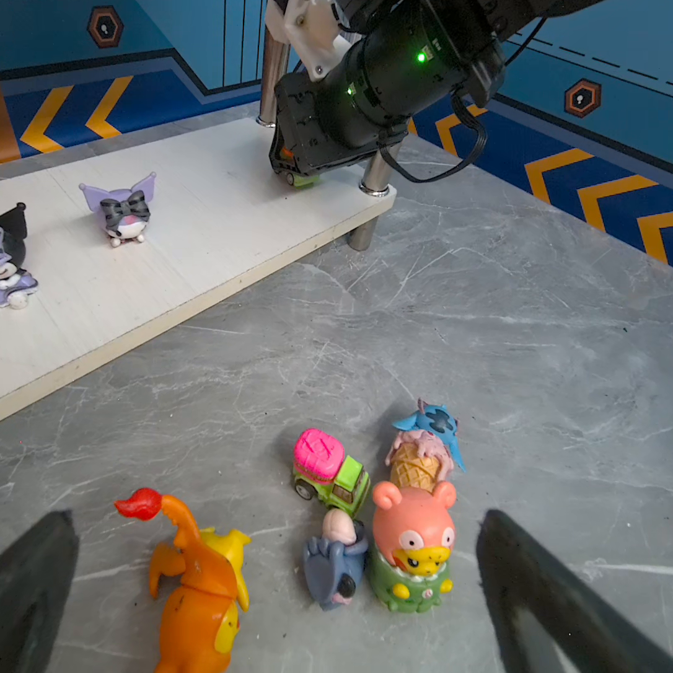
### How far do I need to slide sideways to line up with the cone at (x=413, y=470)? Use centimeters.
Right by 8.8 centimeters

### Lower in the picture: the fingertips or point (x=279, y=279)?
The fingertips

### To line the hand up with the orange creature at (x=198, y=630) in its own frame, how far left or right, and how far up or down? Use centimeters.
Left by 3.4 centimeters, then down by 12.2 centimeters

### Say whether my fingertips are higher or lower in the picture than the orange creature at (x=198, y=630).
Higher

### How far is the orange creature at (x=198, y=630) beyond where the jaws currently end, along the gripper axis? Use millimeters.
44 millimeters

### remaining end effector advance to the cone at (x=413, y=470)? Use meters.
0.125 meters

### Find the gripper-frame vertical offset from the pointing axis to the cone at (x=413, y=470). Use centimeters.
Down by 12.0 centimeters

